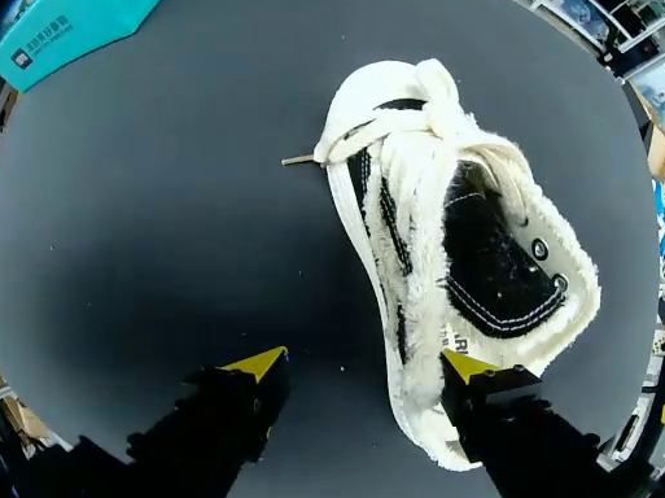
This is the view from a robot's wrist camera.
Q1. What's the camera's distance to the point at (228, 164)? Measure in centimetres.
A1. about 17.0 centimetres

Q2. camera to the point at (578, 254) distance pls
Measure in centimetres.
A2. about 7.1 centimetres

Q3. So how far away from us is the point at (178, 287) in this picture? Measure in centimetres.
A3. about 16.1 centimetres

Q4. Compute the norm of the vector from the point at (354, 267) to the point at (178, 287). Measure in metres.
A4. about 0.118 metres

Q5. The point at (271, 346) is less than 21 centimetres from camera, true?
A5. yes

